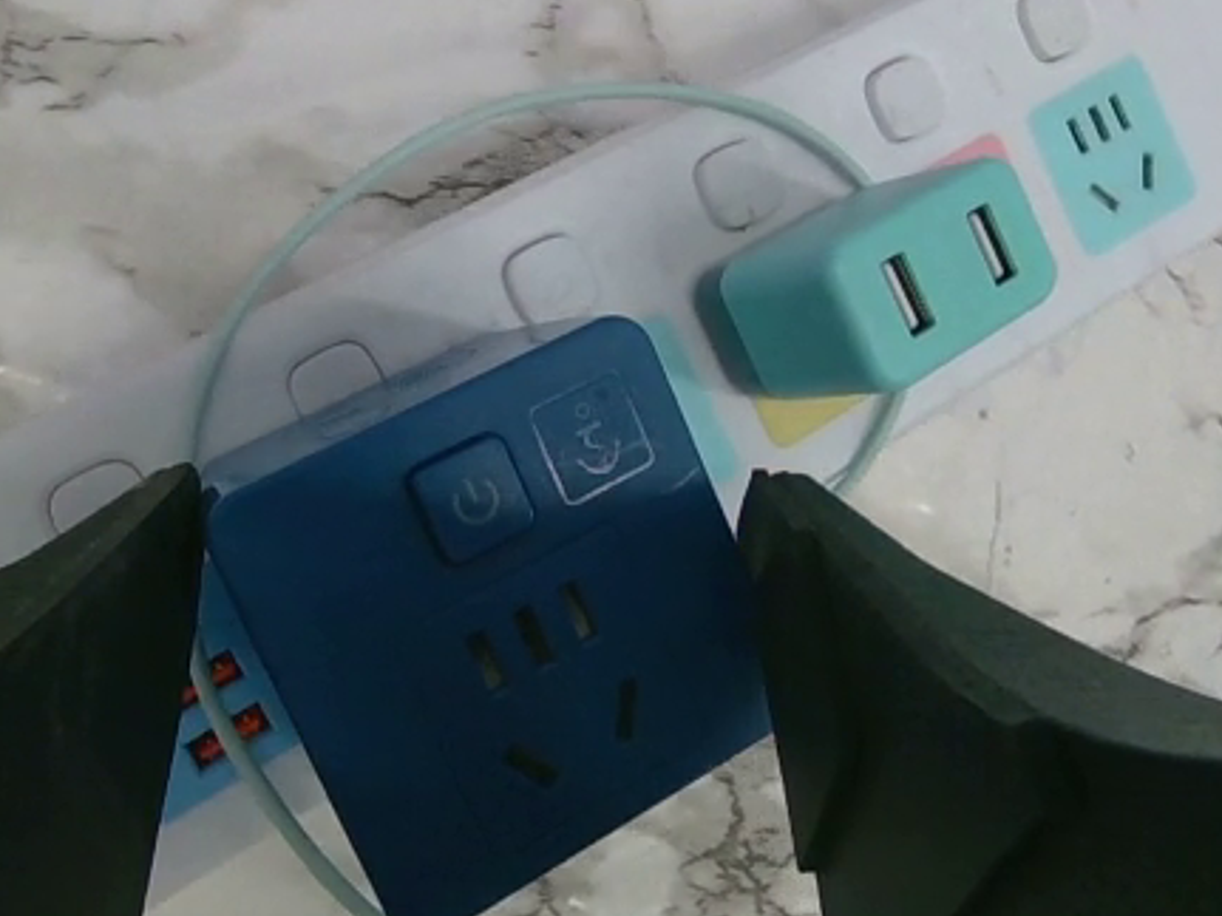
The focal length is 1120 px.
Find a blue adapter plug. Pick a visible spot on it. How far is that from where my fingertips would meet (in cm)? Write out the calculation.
Where the fingertips would meet: at (489, 501), depth ≈ 14.9 cm
Blue adapter plug: at (911, 267), depth ≈ 16.3 cm
Ahead = object depth − fingertip depth = 16.3 − 14.9 = 1.4 cm
Right of the fingertips ≈ 6.1 cm
Down from the fingertips ≈ -3.2 cm
Distance = √(ahead² + right² + down²) = √(1.4² + 6.1² + (-3.2)²) = 7.0 cm
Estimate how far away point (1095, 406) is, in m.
0.27
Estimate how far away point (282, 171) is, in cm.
21.6
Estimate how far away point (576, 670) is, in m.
0.13
